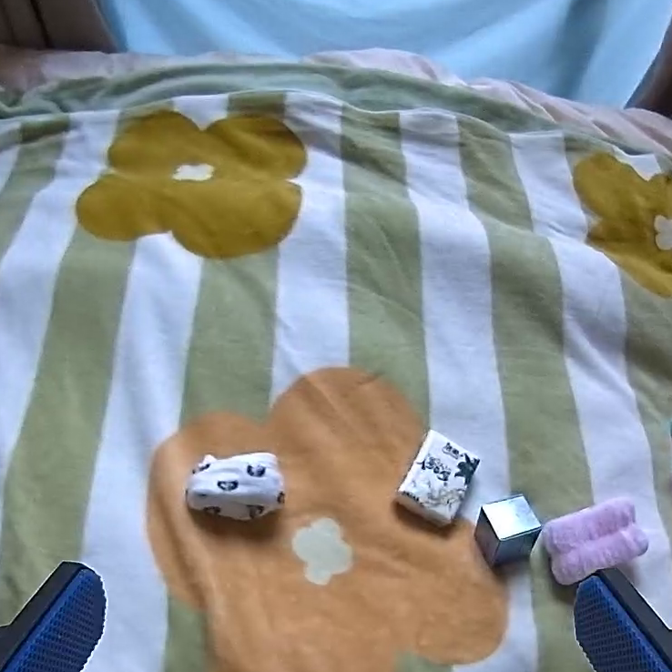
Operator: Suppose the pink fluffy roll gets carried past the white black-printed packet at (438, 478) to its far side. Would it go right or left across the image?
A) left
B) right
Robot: A
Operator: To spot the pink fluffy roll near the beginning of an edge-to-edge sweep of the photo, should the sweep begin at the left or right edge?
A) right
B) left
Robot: A
